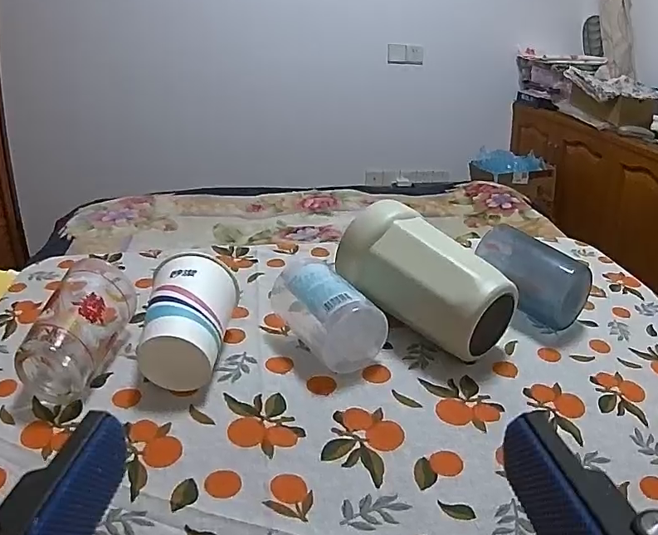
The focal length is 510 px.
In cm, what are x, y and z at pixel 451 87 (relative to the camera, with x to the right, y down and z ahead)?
(59.2, -86.3, 229.9)

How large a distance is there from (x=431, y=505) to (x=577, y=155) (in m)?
2.002

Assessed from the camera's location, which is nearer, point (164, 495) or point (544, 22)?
point (164, 495)

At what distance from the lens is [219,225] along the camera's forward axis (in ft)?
4.395

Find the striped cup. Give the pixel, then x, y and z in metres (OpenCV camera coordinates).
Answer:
[189, 320], at (-0.090, 0.034, 0.321)

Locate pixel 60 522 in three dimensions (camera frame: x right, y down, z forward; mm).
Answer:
(-50, 47, 76)

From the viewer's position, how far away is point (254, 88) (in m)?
2.153

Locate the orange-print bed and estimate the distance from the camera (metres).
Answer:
(322, 523), 0.242 metres

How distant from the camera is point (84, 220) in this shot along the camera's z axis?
1.317m

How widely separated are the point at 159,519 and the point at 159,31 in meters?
2.173

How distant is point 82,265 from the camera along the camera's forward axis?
0.359 metres

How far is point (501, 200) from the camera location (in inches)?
58.77

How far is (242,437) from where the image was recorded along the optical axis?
298mm

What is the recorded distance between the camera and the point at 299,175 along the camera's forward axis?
7.754 ft

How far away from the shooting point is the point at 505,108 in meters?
2.383

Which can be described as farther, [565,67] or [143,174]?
[143,174]

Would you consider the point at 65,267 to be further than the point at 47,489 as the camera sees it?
Yes

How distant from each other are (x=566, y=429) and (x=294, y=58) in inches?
83.21

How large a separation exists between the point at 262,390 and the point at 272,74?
2.041 metres
